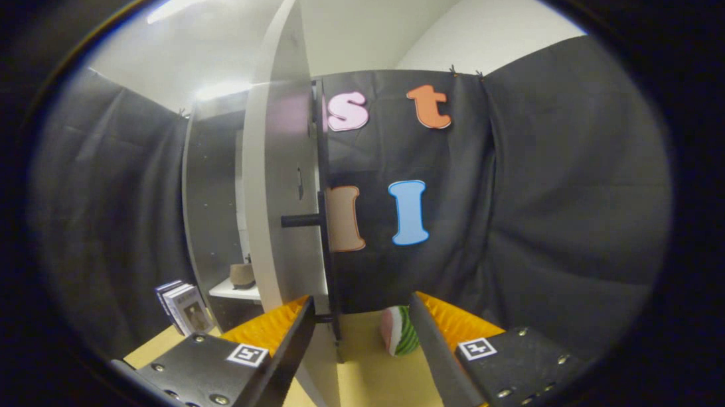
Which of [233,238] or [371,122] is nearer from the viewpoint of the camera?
[233,238]

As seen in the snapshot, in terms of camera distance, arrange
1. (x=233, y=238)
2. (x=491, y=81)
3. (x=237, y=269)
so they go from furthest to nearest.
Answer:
(x=491, y=81) > (x=233, y=238) > (x=237, y=269)

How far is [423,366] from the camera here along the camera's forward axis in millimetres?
466

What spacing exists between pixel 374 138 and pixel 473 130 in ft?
1.544

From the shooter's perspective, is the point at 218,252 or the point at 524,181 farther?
the point at 524,181

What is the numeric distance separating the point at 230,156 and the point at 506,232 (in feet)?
3.886

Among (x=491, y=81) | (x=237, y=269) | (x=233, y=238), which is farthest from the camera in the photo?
(x=491, y=81)

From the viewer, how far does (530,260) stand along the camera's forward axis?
0.665 metres

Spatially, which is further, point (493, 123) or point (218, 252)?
point (493, 123)

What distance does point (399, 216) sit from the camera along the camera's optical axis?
0.927m

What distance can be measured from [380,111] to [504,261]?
0.973 m

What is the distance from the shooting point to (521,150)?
2.332 feet

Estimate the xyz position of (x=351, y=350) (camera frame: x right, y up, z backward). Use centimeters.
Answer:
(-3.7, -57.8, -58.5)

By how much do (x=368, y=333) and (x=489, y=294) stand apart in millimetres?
652

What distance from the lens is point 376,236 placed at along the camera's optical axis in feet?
3.059

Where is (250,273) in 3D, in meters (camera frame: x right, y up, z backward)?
(-0.306, -0.216, -0.510)

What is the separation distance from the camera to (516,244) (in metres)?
0.750

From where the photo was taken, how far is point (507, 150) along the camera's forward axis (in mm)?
789

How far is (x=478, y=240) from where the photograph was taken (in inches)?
36.05

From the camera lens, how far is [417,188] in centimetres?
91.9

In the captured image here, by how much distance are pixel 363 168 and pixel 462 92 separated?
68.6cm

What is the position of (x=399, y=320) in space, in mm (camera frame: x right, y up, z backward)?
(123, -442, -614)

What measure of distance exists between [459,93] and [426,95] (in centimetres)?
17.6
